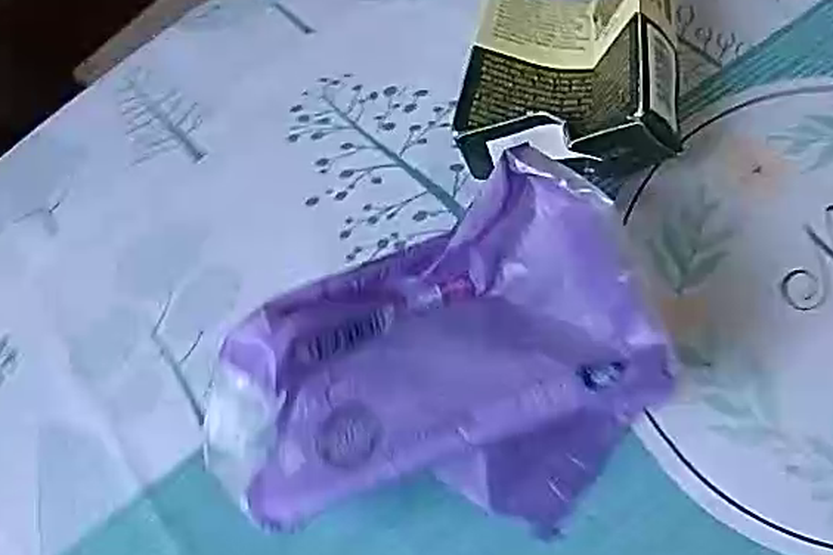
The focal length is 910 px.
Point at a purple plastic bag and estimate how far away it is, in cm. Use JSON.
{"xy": [492, 354], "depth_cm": 26.8}
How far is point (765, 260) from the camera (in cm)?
31.0
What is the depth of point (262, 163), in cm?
38.9
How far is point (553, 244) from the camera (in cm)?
28.2
